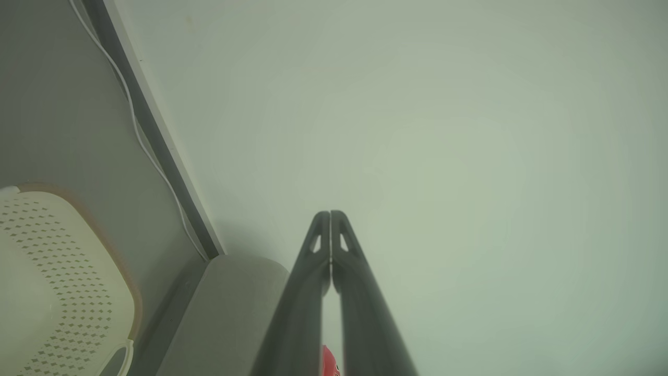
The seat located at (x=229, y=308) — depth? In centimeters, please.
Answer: roughly 59.1cm
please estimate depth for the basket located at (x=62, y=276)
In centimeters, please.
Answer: roughly 38.0cm
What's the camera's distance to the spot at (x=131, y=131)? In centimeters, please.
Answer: roughly 58.9cm
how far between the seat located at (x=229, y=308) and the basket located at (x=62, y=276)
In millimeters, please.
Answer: roughly 313mm
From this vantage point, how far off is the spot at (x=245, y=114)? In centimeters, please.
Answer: roughly 60.1cm
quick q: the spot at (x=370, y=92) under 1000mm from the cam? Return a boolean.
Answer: true
